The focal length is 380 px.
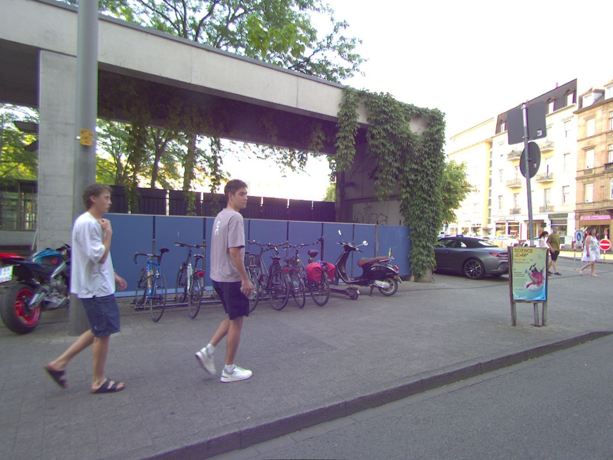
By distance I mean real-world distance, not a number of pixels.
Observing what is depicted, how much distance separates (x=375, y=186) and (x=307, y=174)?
903 centimetres

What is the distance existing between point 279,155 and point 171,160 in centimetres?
1556

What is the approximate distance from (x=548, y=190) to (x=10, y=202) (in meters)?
62.5

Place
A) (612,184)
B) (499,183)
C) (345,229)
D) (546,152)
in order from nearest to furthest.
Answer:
(345,229) → (612,184) → (546,152) → (499,183)

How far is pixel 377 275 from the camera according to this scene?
8484 millimetres

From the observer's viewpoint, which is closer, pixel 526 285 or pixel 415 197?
pixel 526 285

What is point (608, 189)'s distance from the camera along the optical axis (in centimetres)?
4075

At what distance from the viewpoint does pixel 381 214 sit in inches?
505

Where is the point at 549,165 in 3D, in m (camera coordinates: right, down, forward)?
(31.92, -8.20, 49.60)

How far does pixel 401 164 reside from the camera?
1075cm

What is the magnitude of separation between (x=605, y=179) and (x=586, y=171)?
348 centimetres

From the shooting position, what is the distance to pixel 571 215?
151 ft

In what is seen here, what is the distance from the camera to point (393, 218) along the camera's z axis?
40.5 ft

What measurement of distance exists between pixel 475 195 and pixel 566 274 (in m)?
55.9

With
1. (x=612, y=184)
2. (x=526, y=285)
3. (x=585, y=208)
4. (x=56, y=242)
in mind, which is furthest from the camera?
(x=585, y=208)

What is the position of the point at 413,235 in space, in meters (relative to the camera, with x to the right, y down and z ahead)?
(3.18, 0.15, 11.15)

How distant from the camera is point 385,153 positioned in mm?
10397

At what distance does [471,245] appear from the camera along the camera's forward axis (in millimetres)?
12822

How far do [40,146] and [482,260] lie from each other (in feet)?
40.0

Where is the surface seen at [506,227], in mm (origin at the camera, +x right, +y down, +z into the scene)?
(31158, -322, 58788)

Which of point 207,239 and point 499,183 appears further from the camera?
point 499,183

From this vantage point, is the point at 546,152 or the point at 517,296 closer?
the point at 517,296

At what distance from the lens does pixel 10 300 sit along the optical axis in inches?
191
